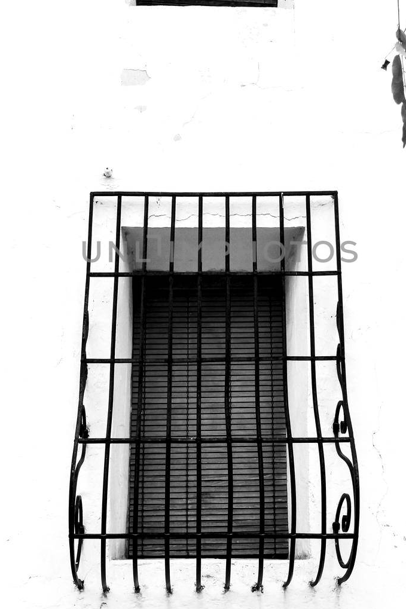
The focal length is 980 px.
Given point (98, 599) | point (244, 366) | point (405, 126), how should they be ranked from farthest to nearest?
point (244, 366) > point (98, 599) > point (405, 126)

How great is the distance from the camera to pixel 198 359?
3066 millimetres

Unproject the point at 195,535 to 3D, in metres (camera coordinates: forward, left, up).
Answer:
(2.82, 0.02, -0.65)

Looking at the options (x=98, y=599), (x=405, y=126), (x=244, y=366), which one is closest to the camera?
(x=405, y=126)

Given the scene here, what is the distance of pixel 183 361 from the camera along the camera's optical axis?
3.25m

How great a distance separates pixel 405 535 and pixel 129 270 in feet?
4.22

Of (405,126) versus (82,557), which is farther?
(82,557)

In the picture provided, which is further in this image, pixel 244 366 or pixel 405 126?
pixel 244 366

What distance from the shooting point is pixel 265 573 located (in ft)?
9.83

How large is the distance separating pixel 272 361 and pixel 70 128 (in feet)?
3.60

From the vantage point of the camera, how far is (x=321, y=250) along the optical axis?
3.36m

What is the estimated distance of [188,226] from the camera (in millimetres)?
3374

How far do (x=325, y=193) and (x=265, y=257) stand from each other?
0.39 metres

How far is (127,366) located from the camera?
11.2 ft

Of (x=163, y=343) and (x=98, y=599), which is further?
(x=163, y=343)

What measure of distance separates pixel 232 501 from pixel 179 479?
1.51ft

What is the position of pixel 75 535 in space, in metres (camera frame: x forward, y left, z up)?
(2.84, 0.36, -0.66)

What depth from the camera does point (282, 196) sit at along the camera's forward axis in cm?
325

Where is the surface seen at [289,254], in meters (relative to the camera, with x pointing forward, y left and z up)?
(3.53, -0.31, 0.18)

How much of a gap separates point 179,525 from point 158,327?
688 millimetres

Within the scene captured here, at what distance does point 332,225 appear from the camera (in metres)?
3.36

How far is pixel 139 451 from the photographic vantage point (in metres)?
3.02

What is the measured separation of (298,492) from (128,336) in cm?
79
